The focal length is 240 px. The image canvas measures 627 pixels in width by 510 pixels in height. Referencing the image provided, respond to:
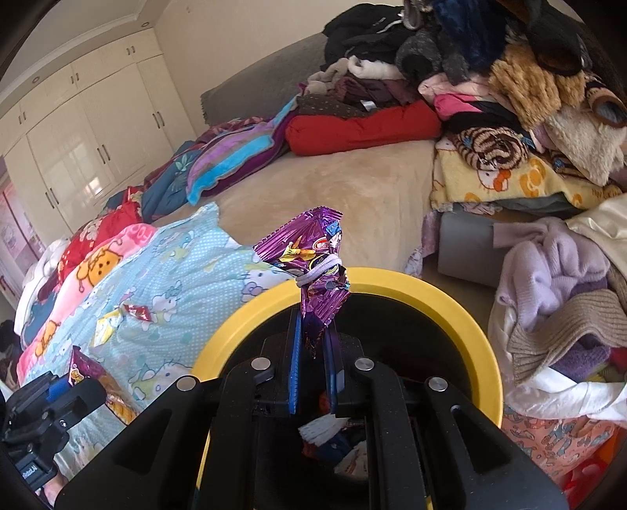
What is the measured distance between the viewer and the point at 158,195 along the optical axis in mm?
830

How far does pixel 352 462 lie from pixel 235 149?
35.47 inches

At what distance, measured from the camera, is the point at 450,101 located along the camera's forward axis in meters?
0.487

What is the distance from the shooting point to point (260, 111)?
4.932ft

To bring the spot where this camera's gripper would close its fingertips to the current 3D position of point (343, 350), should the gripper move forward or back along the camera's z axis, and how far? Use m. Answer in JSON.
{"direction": "back", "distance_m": 0.041}

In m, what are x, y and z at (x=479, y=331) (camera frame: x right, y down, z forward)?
(0.133, 0.058, 0.150)

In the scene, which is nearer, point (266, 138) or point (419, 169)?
point (419, 169)

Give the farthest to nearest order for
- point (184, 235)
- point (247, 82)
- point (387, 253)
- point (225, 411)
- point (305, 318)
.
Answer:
1. point (247, 82)
2. point (184, 235)
3. point (387, 253)
4. point (305, 318)
5. point (225, 411)

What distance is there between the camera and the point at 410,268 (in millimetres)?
618

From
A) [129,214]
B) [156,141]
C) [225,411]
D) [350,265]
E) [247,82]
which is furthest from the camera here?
[156,141]

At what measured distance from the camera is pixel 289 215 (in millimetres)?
456

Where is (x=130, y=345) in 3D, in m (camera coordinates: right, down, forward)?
(-0.300, 0.144, 0.294)

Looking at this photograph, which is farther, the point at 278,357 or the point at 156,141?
the point at 156,141

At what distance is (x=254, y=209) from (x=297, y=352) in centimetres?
49.4

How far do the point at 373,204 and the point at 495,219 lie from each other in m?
0.399

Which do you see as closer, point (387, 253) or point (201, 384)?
point (201, 384)

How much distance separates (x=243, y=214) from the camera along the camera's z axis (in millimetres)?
546

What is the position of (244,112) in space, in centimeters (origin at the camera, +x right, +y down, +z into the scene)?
(-53.2, -114.7, 159.4)

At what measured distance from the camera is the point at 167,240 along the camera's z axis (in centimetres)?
57.2

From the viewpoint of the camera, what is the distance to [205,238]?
414 mm

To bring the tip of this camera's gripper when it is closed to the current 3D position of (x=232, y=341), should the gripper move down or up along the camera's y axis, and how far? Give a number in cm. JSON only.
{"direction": "down", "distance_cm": 5.1}

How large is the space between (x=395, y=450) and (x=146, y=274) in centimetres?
57.5

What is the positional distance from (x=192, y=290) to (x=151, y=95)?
3140 mm

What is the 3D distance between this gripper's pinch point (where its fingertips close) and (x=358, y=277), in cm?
12.3

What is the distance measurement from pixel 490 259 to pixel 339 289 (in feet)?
2.157

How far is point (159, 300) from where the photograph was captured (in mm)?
374

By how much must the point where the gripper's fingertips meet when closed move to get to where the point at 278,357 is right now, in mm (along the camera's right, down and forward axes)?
(-14, 1, -44)
